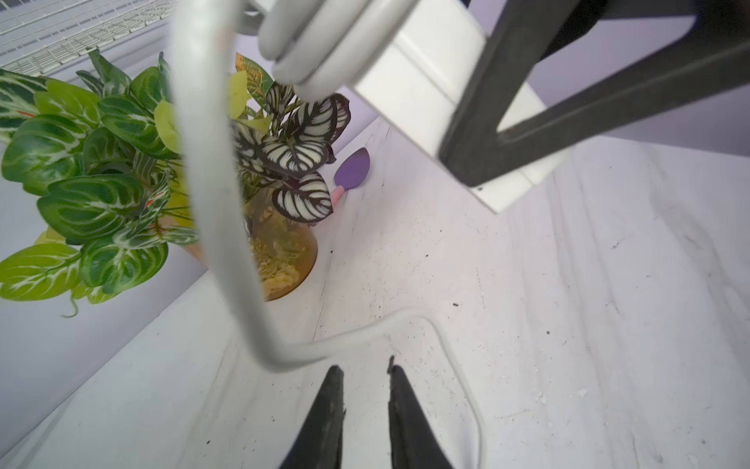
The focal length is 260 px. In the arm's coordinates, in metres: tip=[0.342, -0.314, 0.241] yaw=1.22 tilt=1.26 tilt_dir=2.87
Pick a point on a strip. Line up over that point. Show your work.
Strip: at (414, 81)
Going straight down, the gripper lands at: (426, 460)
Offset right in the image: about 0.031 m (measured parallel to the ground, though from here the point appears left of the landing spot)
Offset up in the image: about 0.043 m
Image right, in the arm's axes = (cos(yaw), sin(yaw)) = (cos(1.22), sin(1.22)) = (0.344, 0.939)
Image up, in the arm's axes = (-sin(yaw), cos(yaw)) = (-0.939, 0.344)
Move = offset right * image right + offset up * image up = 0.031 * (0.344, 0.939) + 0.043 * (-0.939, 0.344) = (-0.030, 0.044) m
Goal = tip + move = (0.342, -0.314) + (-0.030, 0.044) = (0.312, -0.270) m
Length of the move = sqrt((-0.030)^2 + 0.044^2) = 0.053 m
Lined up before the move (within 0.02 m)? 0.053 >= 0.02, so no
